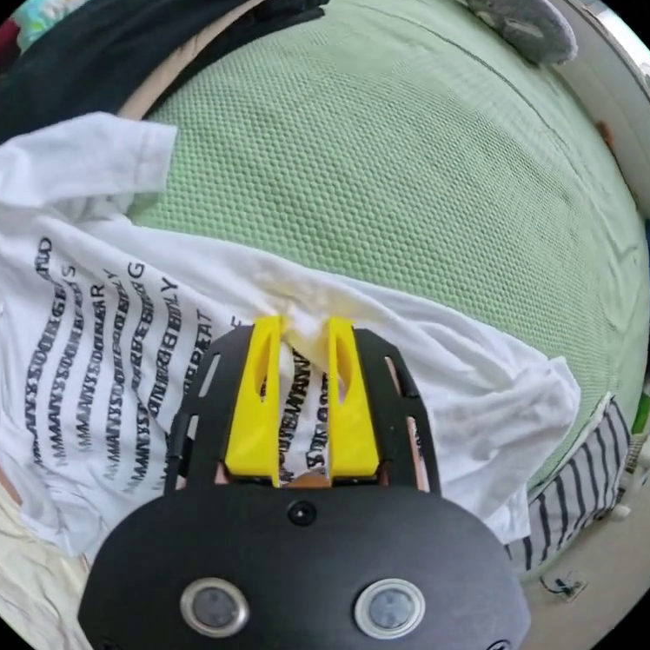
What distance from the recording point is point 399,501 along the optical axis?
46mm

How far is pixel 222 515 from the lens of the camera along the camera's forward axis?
41 mm

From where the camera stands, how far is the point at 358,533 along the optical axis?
4.0 cm

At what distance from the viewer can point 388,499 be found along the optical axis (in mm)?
47

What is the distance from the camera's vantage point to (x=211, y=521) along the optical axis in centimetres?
3.9
